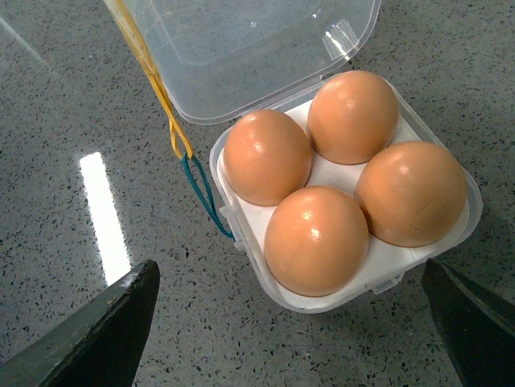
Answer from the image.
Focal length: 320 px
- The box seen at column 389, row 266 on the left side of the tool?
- no
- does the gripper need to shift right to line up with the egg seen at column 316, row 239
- yes
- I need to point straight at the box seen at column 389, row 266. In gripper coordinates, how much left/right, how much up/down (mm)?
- right: 47 millimetres and down: 22 millimetres
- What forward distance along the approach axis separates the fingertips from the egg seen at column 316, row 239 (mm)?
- 19 millimetres
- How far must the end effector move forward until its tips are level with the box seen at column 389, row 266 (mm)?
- 26 millimetres
